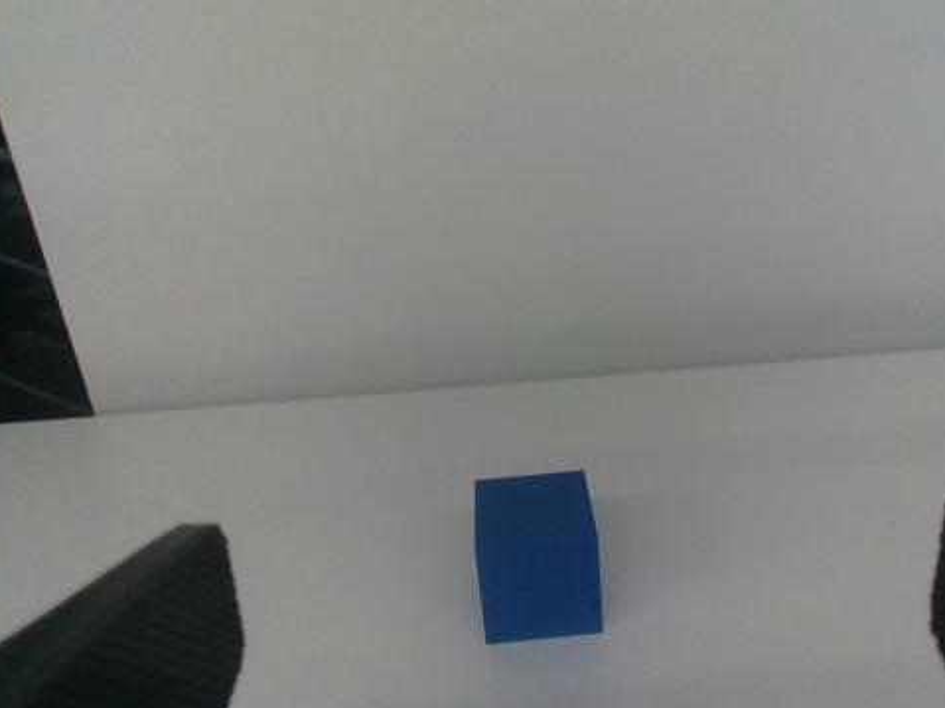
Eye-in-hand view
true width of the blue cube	1.8 inches
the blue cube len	2.7 inches
